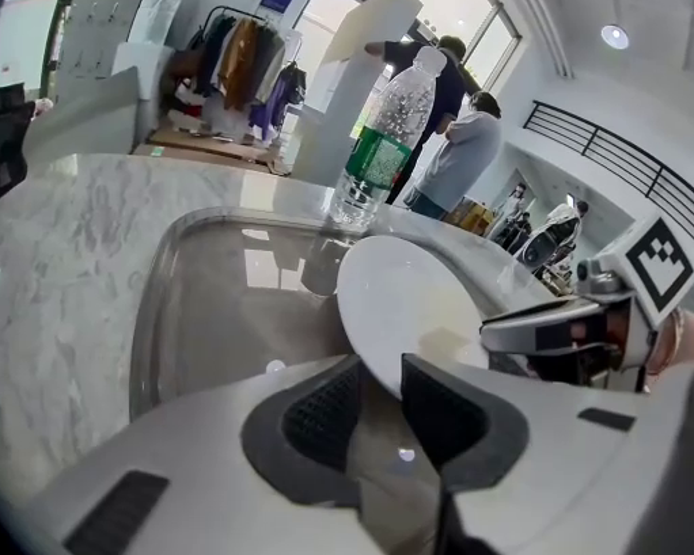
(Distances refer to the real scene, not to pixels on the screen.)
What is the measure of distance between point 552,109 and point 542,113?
251mm

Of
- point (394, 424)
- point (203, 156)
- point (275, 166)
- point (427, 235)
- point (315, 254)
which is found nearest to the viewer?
point (394, 424)

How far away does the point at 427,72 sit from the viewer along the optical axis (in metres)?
0.139

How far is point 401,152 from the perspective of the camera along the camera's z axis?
18.9 centimetres

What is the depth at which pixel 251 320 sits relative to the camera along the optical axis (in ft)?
0.402

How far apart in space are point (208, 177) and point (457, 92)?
1.244 meters

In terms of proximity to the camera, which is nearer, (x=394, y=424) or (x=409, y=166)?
(x=394, y=424)

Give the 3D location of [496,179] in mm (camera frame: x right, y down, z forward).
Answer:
(3688, -2405, 3891)

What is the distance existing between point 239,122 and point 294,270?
2.643 meters

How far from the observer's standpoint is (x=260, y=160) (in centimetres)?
173.4

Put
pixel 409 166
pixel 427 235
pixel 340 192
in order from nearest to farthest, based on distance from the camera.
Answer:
1. pixel 340 192
2. pixel 427 235
3. pixel 409 166

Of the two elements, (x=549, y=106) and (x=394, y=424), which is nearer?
(x=394, y=424)

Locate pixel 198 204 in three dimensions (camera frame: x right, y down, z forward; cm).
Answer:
(-14.4, -6.5, 17.2)

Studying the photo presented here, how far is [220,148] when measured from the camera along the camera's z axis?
1.572 meters

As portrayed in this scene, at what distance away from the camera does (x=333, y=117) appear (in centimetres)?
115.1

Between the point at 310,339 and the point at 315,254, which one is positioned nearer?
the point at 310,339

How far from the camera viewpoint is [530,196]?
411.8 cm

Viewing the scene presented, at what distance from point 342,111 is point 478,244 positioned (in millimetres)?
1277

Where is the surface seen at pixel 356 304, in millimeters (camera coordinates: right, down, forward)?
(6, 17, 128)

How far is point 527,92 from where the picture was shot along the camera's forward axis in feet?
7.407

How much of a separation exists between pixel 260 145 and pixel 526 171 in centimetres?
637.1

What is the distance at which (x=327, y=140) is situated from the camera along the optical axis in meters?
1.263

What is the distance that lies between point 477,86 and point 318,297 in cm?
482.8
